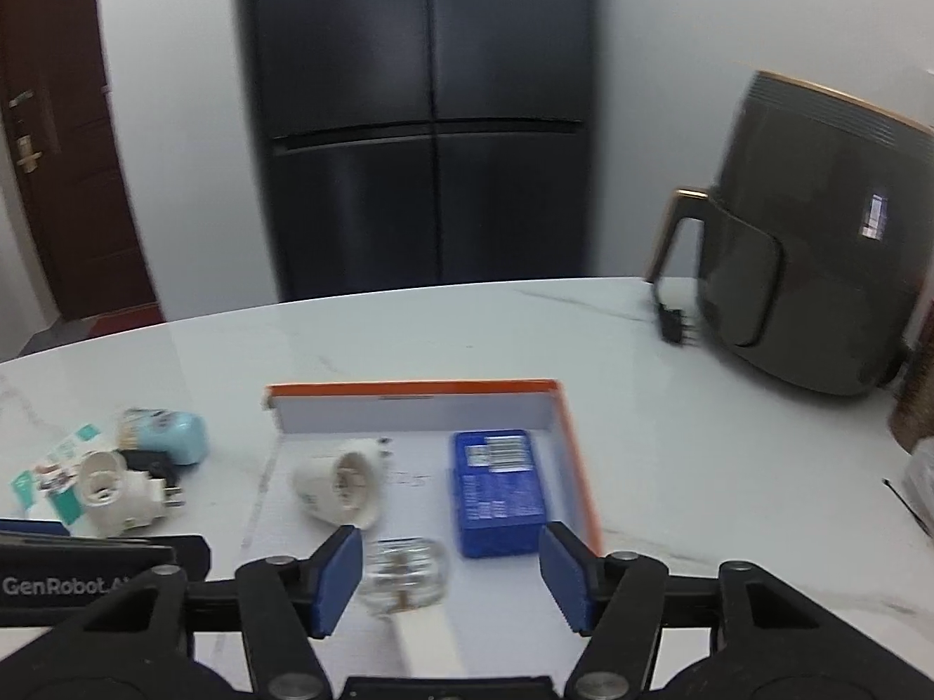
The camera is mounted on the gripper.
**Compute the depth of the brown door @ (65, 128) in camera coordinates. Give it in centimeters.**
157.2 cm

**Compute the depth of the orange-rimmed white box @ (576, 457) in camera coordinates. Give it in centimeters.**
33.5 cm

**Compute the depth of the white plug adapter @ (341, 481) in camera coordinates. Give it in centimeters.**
32.2 cm

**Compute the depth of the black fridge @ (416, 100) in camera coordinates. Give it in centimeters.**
112.8 cm

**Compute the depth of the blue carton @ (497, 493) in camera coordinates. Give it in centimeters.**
33.0 cm

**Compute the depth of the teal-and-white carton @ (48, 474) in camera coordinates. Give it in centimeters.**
35.2 cm

